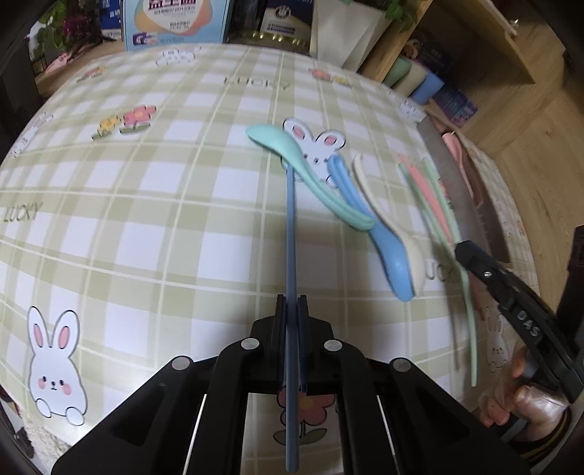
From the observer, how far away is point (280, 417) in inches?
4.57

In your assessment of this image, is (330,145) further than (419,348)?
Yes

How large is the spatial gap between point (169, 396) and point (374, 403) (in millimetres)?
60

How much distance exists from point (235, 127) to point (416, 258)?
211mm

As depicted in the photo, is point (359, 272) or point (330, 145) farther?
point (330, 145)

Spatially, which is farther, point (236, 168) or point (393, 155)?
point (393, 155)

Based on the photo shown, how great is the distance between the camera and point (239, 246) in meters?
0.157

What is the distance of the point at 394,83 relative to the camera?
16.92 inches

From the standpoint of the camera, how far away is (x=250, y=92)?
0.236m

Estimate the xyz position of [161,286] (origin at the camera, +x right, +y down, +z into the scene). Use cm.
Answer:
(-8.6, 2.9, 13.1)

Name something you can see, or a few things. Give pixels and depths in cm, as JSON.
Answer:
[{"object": "teal spoon", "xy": [307, 172], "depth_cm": 18.7}, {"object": "dark blue chopstick", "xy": [290, 234], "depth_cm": 15.6}]

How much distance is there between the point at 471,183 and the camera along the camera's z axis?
0.285 m

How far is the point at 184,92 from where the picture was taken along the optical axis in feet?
0.692

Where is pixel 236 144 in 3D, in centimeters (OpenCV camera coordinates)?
(-5.1, -9.2, 19.3)

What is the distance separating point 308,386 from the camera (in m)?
0.065

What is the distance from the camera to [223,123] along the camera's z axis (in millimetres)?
202

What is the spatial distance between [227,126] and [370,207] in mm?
163
